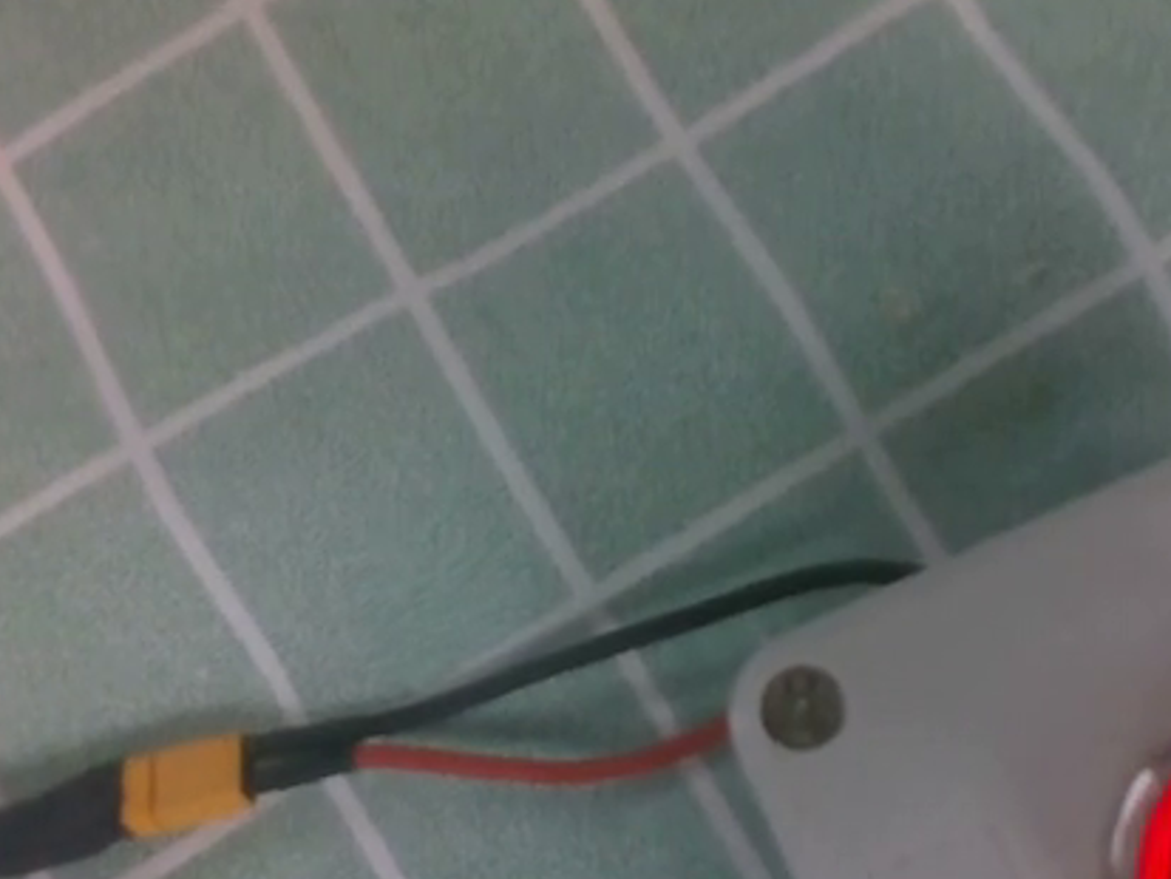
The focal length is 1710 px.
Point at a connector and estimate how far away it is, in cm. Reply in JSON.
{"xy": [199, 795], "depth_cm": 22.0}
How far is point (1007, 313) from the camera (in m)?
0.22
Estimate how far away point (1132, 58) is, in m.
0.22
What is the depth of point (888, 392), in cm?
22.1
